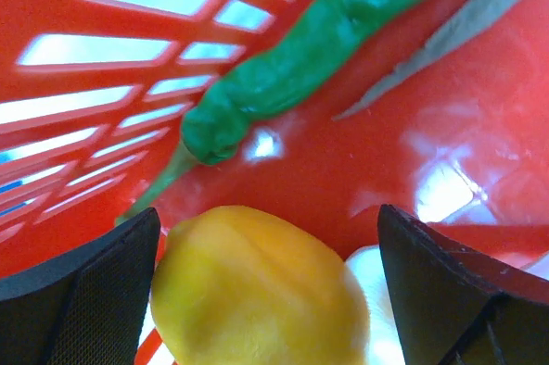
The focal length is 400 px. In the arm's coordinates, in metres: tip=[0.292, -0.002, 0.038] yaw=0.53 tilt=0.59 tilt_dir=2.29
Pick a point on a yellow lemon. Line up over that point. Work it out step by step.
Yellow lemon: at (261, 297)
Spot straight below the gripper: (270, 215)
Offset right in the image ≈ 0.001 m
Offset up in the image ≈ -0.016 m
Image right, in the arm's axes = (cos(yaw), sin(yaw)) = (cos(0.53), sin(0.53)) = (0.863, 0.506)
Image up, in the arm's axes = (-sin(yaw), cos(yaw)) = (-0.506, 0.863)
Move = offset right × image right + offset up × image up = 0.001 × (0.863, 0.506) + (-0.016) × (-0.506, 0.863) = (0.009, -0.013) m
New position = tip + move = (0.292, -0.002) + (0.009, -0.013) = (0.301, -0.015) m
Length of the move = √(0.009² + (-0.013)²) = 0.016 m
Lined up to begin with (within 0.02 m)? 0.016 < 0.02, so yes
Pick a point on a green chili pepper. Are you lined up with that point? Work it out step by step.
Green chili pepper: at (316, 43)
Spot straight below the gripper: (270, 215)
Offset right in the image ≈ 0.014 m
Offset up in the image ≈ 0.061 m
Image right, in the arm's axes = (cos(yaw), sin(yaw)) = (cos(0.53), sin(0.53)) = (0.863, 0.506)
Image up, in the arm's axes = (-sin(yaw), cos(yaw)) = (-0.506, 0.863)
Move = offset right × image right + offset up × image up = 0.014 × (0.863, 0.506) + 0.061 × (-0.506, 0.863) = (-0.019, 0.060) m
New position = tip + move = (0.292, -0.002) + (-0.019, 0.060) = (0.273, 0.058) m
Length of the move = √((-0.019)² + 0.060²) = 0.063 m
Lined up (within 0.02 m)? 0.063 ≥ 0.02, so no
